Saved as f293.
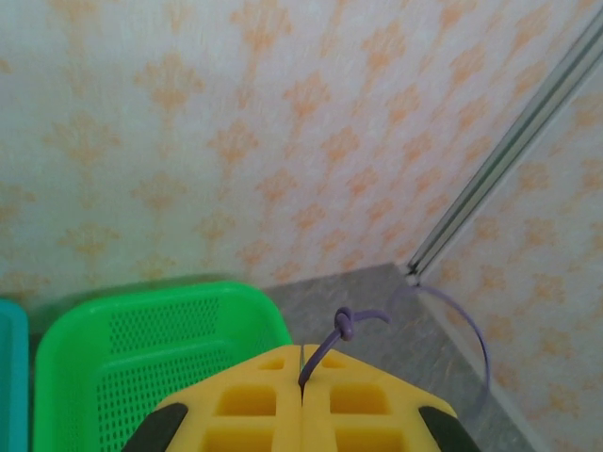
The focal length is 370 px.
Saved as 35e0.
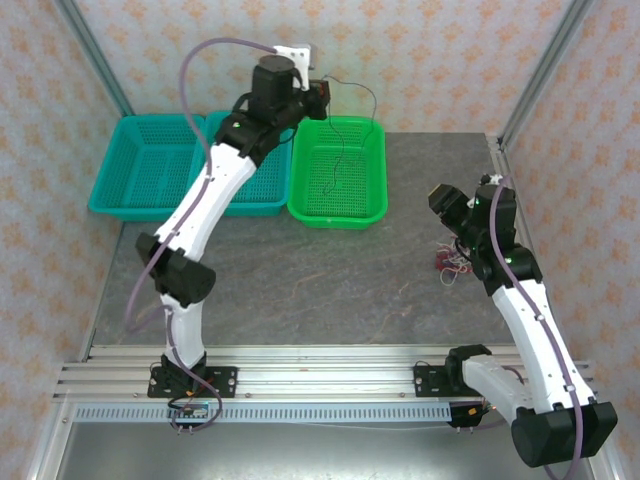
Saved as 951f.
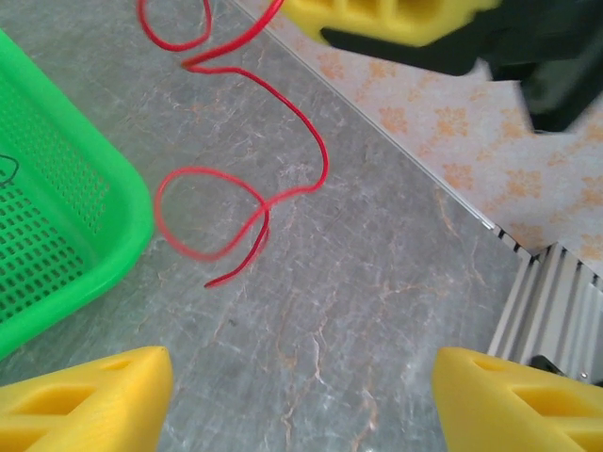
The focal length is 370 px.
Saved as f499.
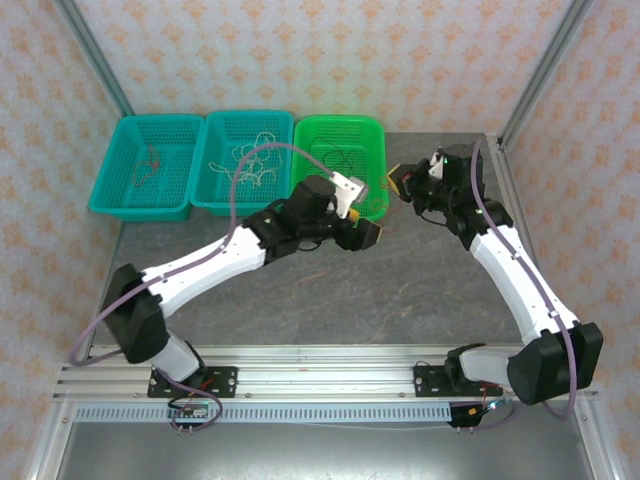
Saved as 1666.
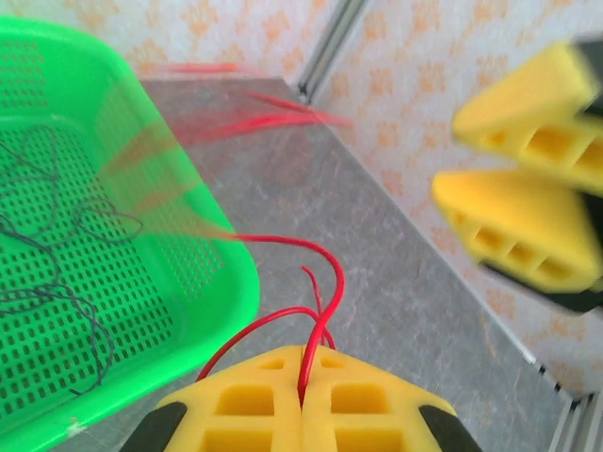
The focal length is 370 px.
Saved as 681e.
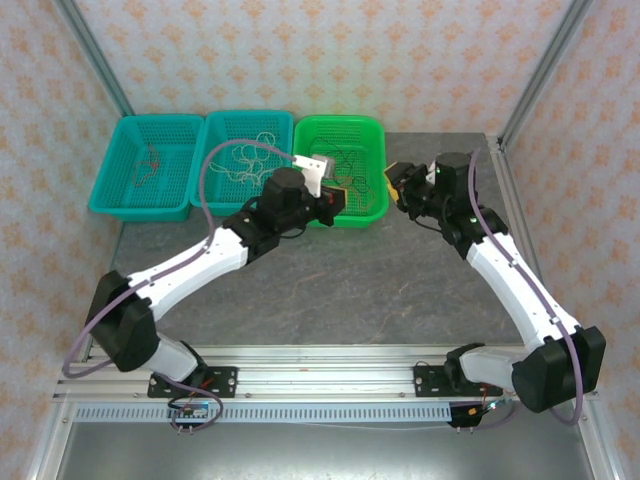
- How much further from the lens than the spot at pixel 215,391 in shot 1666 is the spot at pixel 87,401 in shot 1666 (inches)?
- By about 5.2in.
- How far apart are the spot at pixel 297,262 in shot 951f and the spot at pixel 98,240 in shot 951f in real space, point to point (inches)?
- Roughly 7.3in.
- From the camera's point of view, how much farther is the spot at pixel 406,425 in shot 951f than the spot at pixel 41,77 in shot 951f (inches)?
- Something like 2.9in.
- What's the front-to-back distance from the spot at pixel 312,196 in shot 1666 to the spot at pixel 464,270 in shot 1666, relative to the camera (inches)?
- Looks like 4.6in.
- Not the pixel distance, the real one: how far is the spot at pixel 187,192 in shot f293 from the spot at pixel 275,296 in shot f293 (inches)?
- That's roughly 10.9in.
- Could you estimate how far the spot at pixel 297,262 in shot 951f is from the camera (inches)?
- It's roughly 15.1in from the lens.
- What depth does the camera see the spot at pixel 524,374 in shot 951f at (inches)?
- Around 2.9in.
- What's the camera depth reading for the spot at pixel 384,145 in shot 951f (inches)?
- Approximately 21.0in.
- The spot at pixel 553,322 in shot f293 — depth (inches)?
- The depth is 24.0in.
